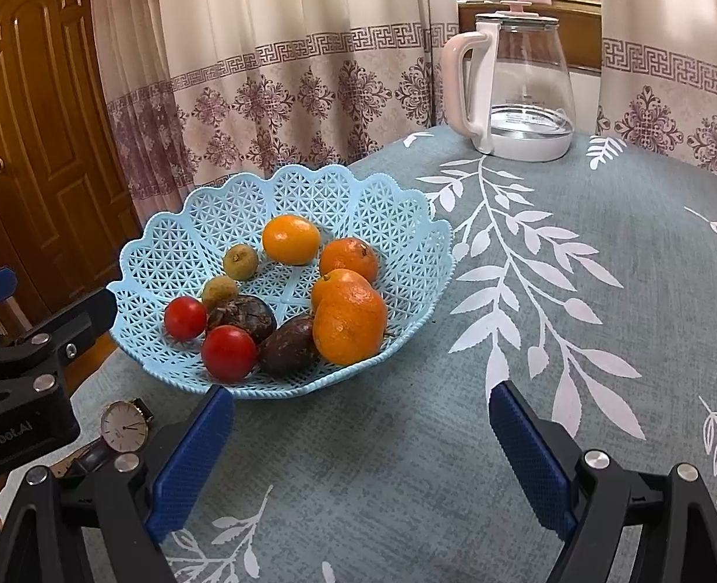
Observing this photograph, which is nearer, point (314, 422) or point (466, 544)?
point (466, 544)

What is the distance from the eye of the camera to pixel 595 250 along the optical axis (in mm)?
244

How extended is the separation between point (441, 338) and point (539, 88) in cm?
37.1

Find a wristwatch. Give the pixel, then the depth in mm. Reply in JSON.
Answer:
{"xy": [124, 427], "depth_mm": 167}

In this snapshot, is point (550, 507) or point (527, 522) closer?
point (550, 507)

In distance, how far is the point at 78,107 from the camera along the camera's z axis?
1.075m

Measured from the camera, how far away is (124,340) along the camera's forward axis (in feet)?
0.507

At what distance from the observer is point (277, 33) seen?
2.064 feet

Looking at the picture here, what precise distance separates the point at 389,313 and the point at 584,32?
0.593 m

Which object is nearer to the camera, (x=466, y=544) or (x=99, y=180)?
(x=466, y=544)

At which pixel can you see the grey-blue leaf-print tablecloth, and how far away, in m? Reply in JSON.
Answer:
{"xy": [568, 312], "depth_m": 0.206}

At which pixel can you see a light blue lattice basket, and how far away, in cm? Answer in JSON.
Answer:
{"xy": [394, 212], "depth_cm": 26.0}

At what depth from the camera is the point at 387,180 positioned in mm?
263

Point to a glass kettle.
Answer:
[515,84]

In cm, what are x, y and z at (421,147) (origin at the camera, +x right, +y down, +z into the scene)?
(8.1, -18.5, 42.9)

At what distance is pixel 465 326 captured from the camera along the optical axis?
0.700 ft

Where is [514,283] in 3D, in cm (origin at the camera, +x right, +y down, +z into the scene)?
(10.9, -0.6, 23.5)

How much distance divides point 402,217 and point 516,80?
0.935ft

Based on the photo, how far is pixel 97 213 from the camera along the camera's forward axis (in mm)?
1341

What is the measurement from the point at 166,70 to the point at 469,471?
147.4 centimetres

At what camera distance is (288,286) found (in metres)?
0.256
